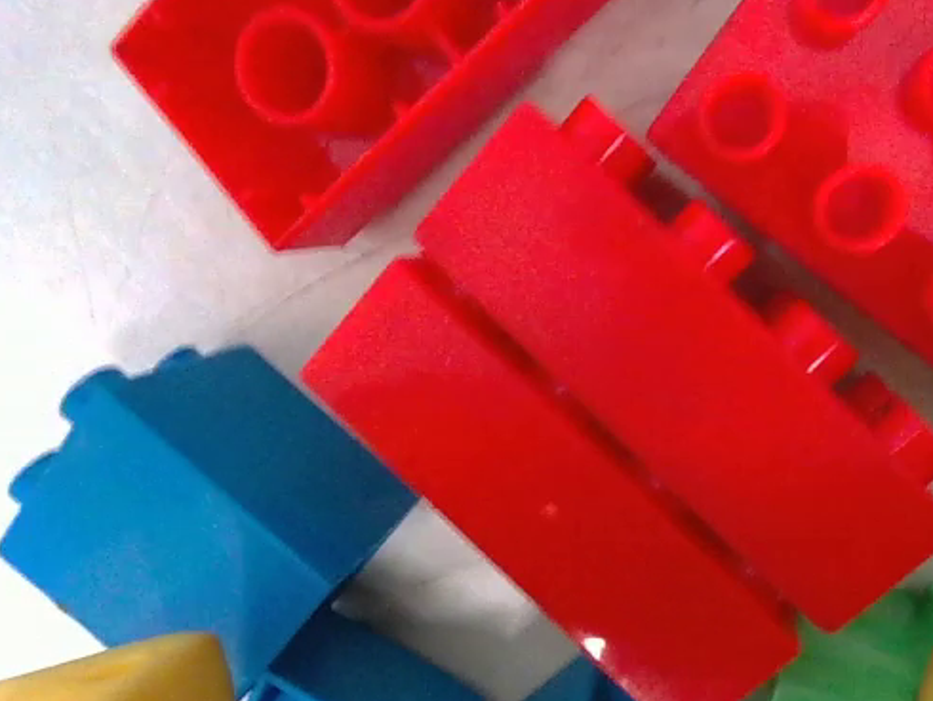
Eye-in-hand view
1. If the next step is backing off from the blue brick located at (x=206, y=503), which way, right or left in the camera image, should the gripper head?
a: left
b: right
b
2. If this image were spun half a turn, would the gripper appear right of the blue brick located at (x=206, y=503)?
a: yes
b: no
b
